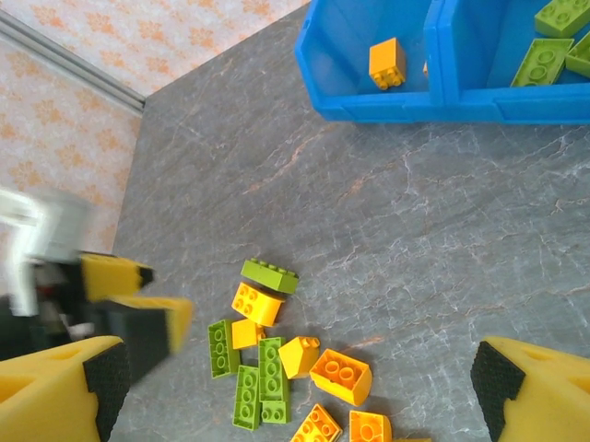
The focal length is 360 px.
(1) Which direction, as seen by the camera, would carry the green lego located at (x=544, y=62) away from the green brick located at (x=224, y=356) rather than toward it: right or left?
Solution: right
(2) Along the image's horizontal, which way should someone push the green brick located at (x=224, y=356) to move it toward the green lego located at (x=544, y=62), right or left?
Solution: right
